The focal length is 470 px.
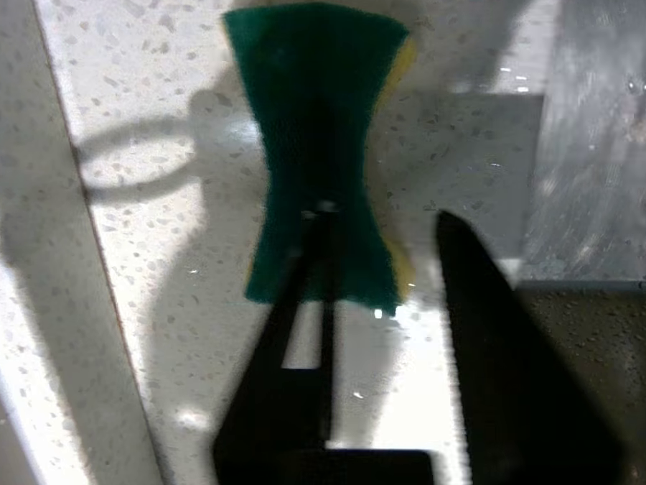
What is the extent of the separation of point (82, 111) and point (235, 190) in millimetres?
57

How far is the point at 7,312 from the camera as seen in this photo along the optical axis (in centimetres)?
15.2

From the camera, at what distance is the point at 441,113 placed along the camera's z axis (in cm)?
15.8

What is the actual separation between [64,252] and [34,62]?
0.06m

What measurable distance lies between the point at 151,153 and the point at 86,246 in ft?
0.15

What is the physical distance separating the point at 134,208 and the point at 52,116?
41 mm

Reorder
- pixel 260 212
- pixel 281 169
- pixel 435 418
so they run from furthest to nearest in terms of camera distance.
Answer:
pixel 435 418 → pixel 260 212 → pixel 281 169

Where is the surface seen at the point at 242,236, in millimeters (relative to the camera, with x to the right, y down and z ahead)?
(-31, -2, 185)

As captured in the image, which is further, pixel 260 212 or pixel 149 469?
pixel 149 469

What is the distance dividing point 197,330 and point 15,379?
0.07 m

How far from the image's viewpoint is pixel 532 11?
143mm

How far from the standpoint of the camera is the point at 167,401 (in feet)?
0.74

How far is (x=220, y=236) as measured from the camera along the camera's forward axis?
18.5 cm

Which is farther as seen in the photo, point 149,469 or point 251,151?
point 149,469

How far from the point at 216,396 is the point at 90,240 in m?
0.09

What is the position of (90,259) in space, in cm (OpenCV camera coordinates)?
(-9.0, 0.6, 18.6)

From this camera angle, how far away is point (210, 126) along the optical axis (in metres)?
0.17

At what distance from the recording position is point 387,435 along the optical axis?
0.752ft

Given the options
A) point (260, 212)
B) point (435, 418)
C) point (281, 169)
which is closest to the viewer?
point (281, 169)

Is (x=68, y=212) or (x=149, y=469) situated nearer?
(x=68, y=212)

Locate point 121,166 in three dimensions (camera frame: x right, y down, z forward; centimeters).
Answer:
(-7.3, -2.8, 17.3)

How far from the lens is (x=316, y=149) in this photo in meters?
0.14

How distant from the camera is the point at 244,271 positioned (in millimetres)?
192
